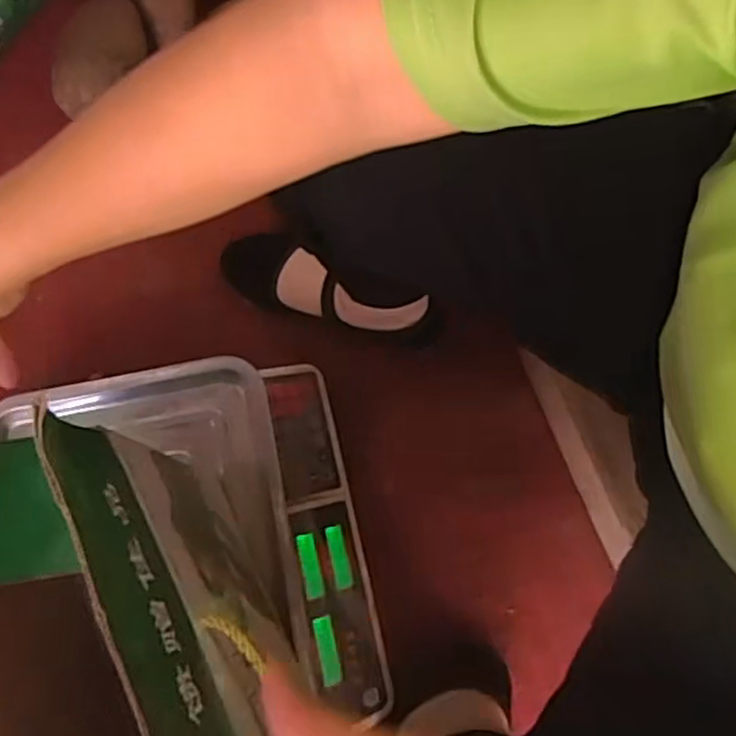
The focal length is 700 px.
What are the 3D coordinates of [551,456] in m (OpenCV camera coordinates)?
(0.187, 0.086, 0.764)

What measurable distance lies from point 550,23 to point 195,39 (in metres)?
0.13

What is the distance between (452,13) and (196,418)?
480mm

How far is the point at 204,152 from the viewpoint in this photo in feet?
0.87

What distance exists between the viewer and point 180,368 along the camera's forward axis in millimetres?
617

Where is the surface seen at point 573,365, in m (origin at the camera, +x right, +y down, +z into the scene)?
(0.136, -0.006, 0.485)

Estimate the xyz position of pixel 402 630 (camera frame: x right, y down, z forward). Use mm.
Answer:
(29, 249, 724)

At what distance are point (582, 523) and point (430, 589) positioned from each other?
167mm

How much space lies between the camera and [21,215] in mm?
275

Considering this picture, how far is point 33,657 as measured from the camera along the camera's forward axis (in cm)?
40.4

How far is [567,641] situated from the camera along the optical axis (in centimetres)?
72.5

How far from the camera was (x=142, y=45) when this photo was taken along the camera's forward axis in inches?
28.71

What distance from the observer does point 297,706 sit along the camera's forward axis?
0.26 meters

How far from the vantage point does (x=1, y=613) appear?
0.39 m

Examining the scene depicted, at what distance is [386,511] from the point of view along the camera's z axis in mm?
747
